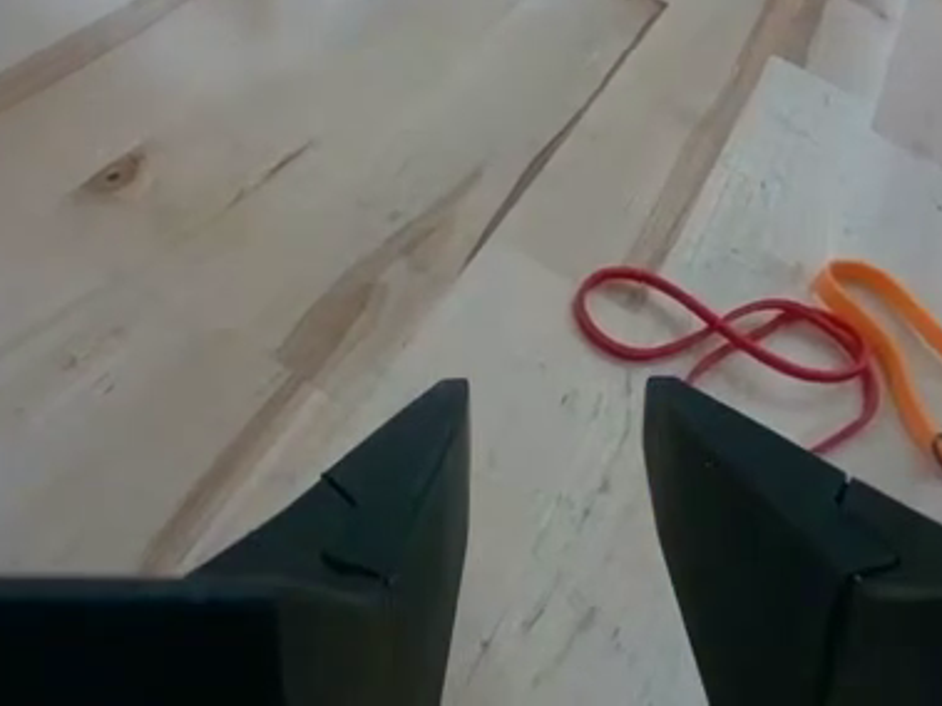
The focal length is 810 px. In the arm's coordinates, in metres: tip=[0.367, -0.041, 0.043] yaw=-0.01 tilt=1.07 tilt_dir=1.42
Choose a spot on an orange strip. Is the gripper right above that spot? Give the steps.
Orange strip: at (848, 274)
Spot straight below the gripper: (464, 566)
Gap right in the picture ≈ 0.111 m
Gap up in the picture ≈ 0.094 m
Picture right, in the arm's axes = (cos(yaw), sin(yaw)) = (cos(-0.01), sin(-0.01)) = (1.000, -0.010)
Picture up, in the arm's axes = (-sin(yaw), cos(yaw)) = (0.010, 1.000)
Move = gap right × picture right + gap up × picture up = 0.111 × (1.000, -0.010) + 0.094 × (0.010, 1.000) = (0.112, 0.093) m
Goal = tip + move = (0.367, -0.041) + (0.112, 0.093) = (0.479, 0.052) m
Distance to move = √(0.112² + 0.093²) = 0.146 m
Lined up (within 0.02 m)? 0.146 ≥ 0.02, so no
